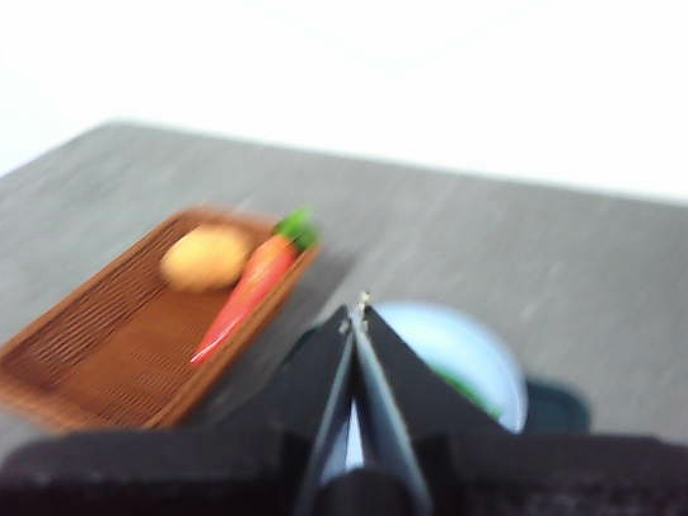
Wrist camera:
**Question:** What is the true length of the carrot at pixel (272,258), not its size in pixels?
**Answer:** 154 mm or so.

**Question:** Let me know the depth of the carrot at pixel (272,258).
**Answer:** I'd estimate 563 mm.

